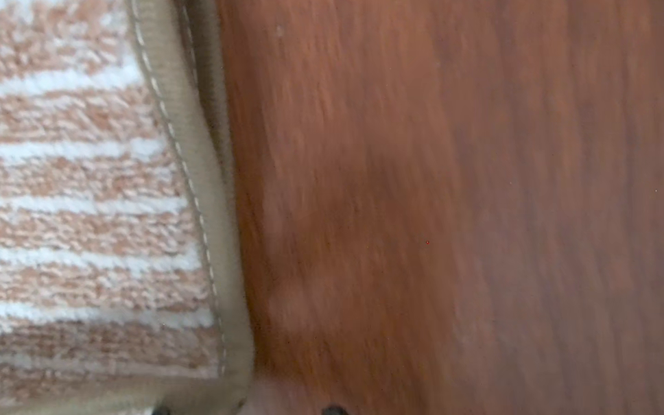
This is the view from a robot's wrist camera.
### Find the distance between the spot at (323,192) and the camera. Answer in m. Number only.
0.104

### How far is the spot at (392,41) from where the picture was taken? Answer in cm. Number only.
9.8

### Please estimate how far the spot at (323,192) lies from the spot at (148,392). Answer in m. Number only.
0.059

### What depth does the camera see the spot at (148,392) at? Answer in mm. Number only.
104

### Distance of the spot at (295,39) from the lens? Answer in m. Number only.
0.099

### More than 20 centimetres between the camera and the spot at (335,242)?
no

